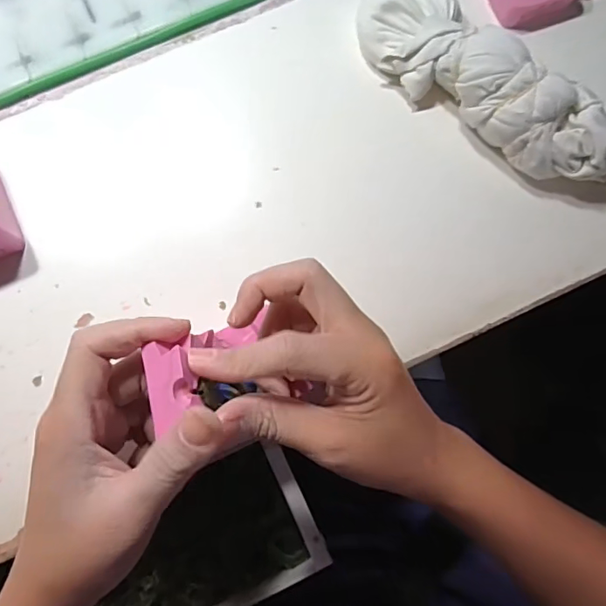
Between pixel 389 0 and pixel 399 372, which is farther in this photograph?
pixel 389 0

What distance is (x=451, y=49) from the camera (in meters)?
0.309

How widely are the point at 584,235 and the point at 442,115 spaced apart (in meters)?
0.118

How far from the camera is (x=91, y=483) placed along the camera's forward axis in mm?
204

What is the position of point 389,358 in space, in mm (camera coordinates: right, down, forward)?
(37, 25, 230)

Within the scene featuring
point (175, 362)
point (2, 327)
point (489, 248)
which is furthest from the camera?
point (489, 248)

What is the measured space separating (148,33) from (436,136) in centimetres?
20.4

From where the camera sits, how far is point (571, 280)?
1.079ft

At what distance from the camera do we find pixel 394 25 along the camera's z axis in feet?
1.059

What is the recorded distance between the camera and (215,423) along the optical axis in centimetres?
19.2

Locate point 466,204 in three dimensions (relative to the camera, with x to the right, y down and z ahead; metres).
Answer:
(0.104, -0.064, 0.334)

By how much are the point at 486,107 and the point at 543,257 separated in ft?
0.327

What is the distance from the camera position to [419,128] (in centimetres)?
33.8

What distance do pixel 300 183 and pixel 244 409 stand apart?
6.85 inches

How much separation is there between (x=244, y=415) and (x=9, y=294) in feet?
0.583

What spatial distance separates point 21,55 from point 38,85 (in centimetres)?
2.3

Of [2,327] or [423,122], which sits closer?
[2,327]

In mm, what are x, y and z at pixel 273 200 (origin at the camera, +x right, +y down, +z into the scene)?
(-21, -69, 336)

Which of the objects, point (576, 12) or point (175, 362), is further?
point (576, 12)

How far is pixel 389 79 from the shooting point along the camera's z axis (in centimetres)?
33.7

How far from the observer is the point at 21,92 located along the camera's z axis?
307 millimetres

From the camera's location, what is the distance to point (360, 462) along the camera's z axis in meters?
0.234

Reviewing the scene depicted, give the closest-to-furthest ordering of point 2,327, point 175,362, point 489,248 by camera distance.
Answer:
1. point 175,362
2. point 2,327
3. point 489,248
